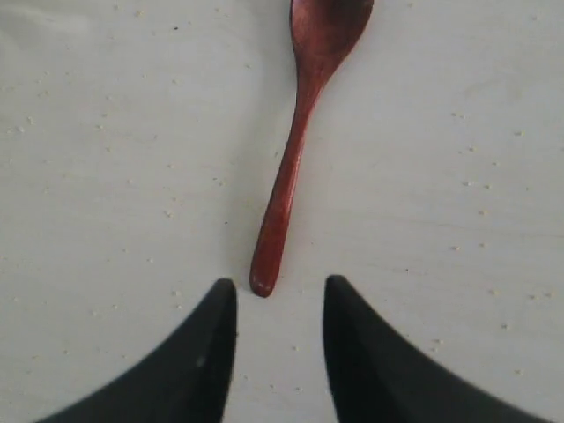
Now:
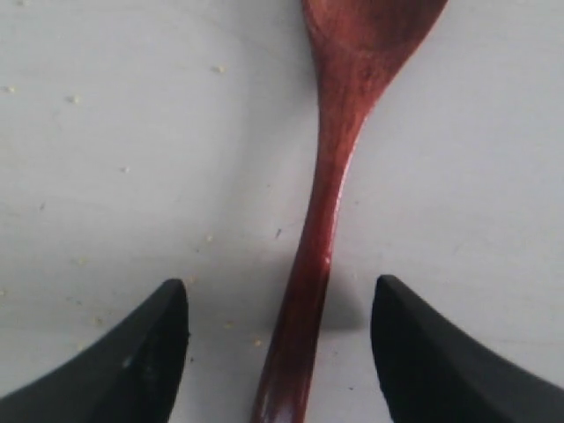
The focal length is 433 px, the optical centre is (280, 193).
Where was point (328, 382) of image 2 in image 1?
[296, 241]
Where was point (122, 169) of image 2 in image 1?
[194, 118]
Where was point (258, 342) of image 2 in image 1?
[259, 216]
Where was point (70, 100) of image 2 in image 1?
[171, 81]
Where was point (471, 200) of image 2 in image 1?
[381, 140]
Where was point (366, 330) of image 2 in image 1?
[319, 212]
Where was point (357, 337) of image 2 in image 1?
[314, 216]
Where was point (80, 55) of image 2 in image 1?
[178, 58]
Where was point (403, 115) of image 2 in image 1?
[344, 91]
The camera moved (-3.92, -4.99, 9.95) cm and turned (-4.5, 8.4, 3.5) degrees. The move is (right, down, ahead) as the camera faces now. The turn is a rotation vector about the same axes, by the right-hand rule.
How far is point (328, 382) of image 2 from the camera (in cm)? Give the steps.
Same point in image 1: (296, 241)
Lens distortion: small
Without the rotation = (296, 241) rotated by (4.5, -8.4, -3.5) degrees = (234, 208)
Parallax in y = 208 − 382 = -174 px
Pixels from centre = 208 − 193 = 15 px
Depth = (focal length × move down − pixels from centre × move ahead) / parallax = (433 × (-4.99) − 15 × 9.95) / (-174) = (-2160.67 − 149.25) / (-174) = -2309.92 / (-174) = 13.3 cm
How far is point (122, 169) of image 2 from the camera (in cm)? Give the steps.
Same point in image 1: (194, 118)
Lens distortion: small
Without the rotation = (194, 118) rotated by (4.5, -8.4, -3.5) degrees = (118, 86)
Parallax in y = 86 − 169 = -83 px
Pixels from centre = 86 − 193 = -107 px
Depth = (focal length × move down − pixels from centre × move ahead) / parallax = (433 × (-4.99) − (-107) × 9.95) / (-83) = (-2160.67 − (-1064.65)) / (-83) = -1096.02 / (-83) = 13.2 cm
